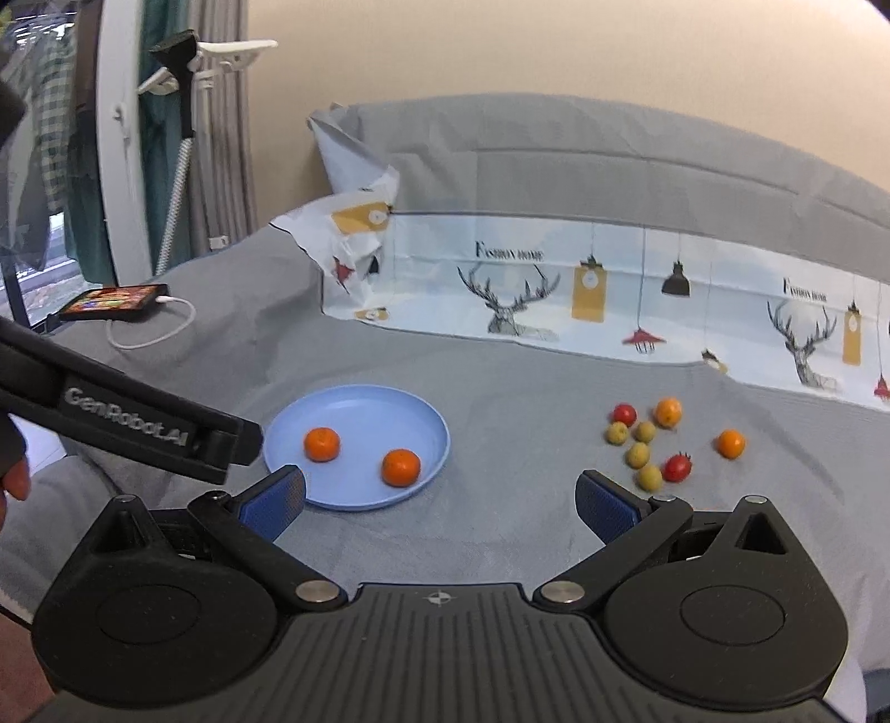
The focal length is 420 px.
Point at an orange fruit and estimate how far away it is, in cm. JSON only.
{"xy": [400, 470], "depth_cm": 38.5}
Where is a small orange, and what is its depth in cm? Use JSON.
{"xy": [730, 442], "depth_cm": 41.5}
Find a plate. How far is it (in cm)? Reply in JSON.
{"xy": [375, 420], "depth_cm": 47.7}
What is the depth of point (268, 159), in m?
1.005
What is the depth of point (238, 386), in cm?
49.8
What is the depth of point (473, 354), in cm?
63.0
